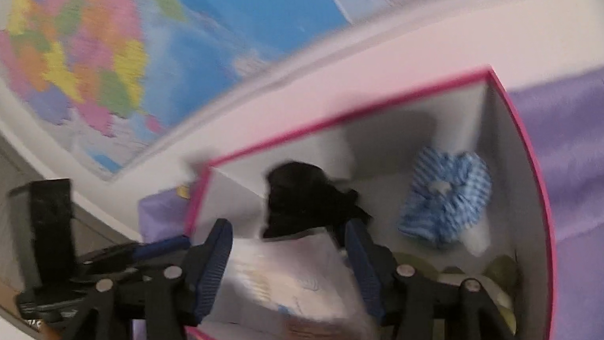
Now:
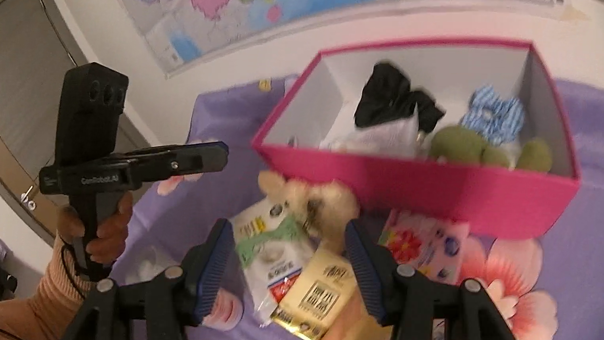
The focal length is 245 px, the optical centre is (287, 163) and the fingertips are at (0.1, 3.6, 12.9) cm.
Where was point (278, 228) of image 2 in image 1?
out of view
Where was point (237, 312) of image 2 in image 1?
out of view
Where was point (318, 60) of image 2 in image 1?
[210, 172]
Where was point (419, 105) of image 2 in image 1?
[338, 206]
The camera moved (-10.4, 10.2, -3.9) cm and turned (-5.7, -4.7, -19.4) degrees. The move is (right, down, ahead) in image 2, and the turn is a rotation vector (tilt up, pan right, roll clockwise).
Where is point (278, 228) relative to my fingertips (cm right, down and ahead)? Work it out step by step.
Match in image 1: out of view, so can't triangulate
Estimated depth ~ 25.2 cm
Right of the camera ~ -0.9 cm
Down from the camera ~ 6.9 cm
From the fingertips = (right, down, depth) - fingertips = (-0.9, 6.9, 25.2) - (0.1, 3.6, 12.9) = (-1.0, 3.3, 12.3) cm
Between the fingers? no
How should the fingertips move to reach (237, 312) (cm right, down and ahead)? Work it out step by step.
Match in image 1: out of view, so can't triangulate
Estimated depth ~ 20.5 cm
Right of the camera ~ -5.0 cm
Down from the camera ~ 14.7 cm
From the fingertips = (right, down, depth) - fingertips = (-5.0, 14.7, 20.5) - (0.1, 3.6, 12.9) = (-5.1, 11.1, 7.6) cm
Between the fingers? no
